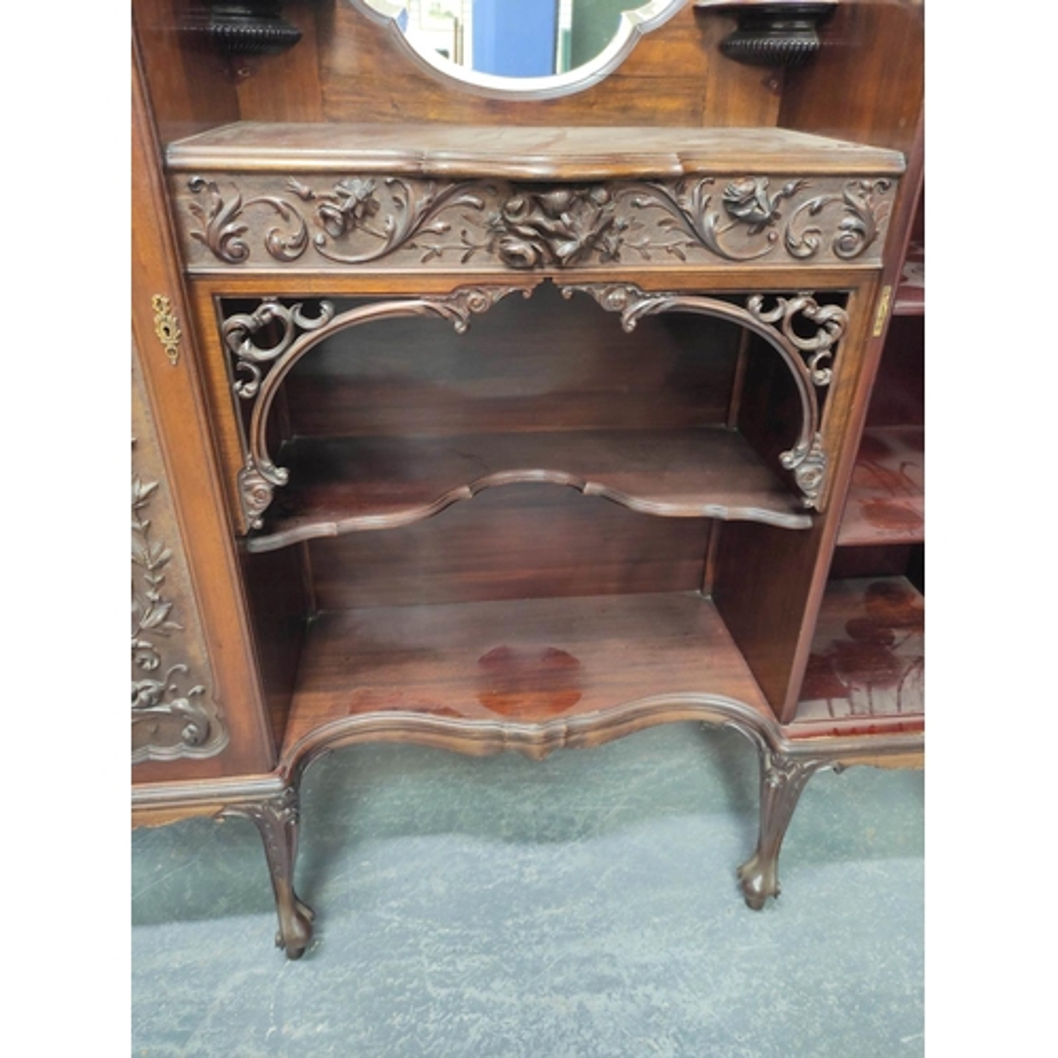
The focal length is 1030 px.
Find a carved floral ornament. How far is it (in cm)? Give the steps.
Pixel: (525, 221)
Opposite edges: (183, 221), (887, 214)
Size in the image = √((887 - 183)² + (221 - 214)²) = 704 px
True size ≈ 62.0 cm
Distance from the camera = focal length · true size / size in the image = 1030 · 62.0 / 704 = 90.7 cm
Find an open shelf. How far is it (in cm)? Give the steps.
Pixel: (523, 458)
Opposite edges: (278, 496), (769, 470)
Size in the image = √((769 - 278)² + (496 - 470)²) = 492 px
True size ≈ 55.9 cm
Distance from the camera = focal length · true size / size in the image = 1030 · 55.9 / 492 = 117.0 cm
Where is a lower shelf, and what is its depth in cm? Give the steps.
Pixel: (513, 673)
Opposite edges: (297, 686), (741, 657)
Size in the image = √((741 - 297)² + (686 - 657)²) = 445 px
True size ≈ 55.4 cm
Distance from the camera = focal length · true size / size in the image = 1030 · 55.4 / 445 = 128.2 cm
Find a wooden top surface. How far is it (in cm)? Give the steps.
Pixel: (523, 153)
Opposite edges: (174, 147), (898, 153)
Size in the image = √((898 - 174)² + (153 - 147)²) = 724 px
True size ≈ 63.1 cm
Distance from the camera = focal length · true size / size in the image = 1030 · 63.1 / 724 = 89.8 cm
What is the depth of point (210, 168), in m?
0.85
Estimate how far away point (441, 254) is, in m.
0.92
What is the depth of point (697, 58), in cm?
111.1
